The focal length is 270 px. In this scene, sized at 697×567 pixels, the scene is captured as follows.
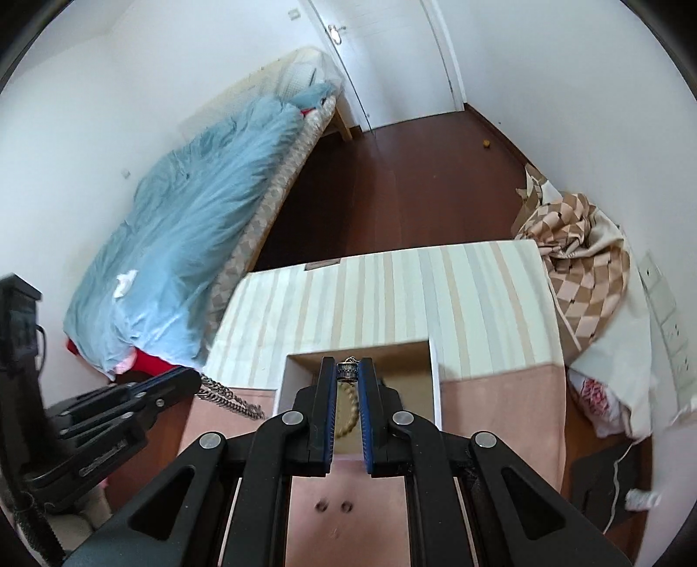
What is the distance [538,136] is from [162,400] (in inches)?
55.84

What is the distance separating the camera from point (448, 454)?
0.063 meters

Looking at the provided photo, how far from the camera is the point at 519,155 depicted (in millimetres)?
1089

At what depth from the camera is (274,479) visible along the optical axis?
50mm

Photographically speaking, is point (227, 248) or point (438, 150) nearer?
point (227, 248)

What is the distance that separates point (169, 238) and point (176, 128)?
96.85 inches

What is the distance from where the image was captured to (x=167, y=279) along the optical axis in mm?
479

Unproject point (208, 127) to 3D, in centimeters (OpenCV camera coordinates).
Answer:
(-102.9, -126.6, 151.7)

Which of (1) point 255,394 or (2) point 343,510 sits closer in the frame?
(2) point 343,510

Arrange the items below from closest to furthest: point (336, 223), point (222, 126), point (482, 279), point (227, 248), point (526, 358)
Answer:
point (526, 358) → point (482, 279) → point (227, 248) → point (336, 223) → point (222, 126)

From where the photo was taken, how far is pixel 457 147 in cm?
142.6

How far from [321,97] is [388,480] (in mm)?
1975

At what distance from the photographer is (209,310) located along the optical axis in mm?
574

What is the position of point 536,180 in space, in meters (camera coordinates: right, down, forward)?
(0.665, -0.406, 0.702)

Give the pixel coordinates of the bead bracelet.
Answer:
[348,414]

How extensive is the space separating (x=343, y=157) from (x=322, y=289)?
68.23 inches

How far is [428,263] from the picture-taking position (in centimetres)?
41.4

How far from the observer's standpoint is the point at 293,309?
465 millimetres

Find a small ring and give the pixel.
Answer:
(347, 370)
